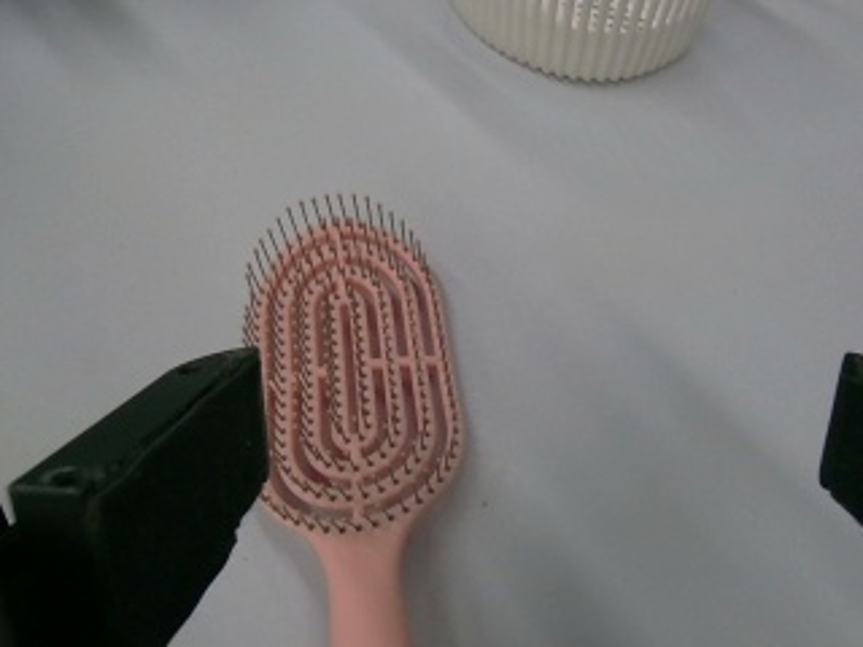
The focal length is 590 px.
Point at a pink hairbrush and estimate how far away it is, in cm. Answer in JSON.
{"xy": [343, 327], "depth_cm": 21.4}
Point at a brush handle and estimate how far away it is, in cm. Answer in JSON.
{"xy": [360, 559], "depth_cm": 16.5}
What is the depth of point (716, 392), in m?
0.216
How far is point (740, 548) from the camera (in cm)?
18.8
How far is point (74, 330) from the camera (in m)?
0.224
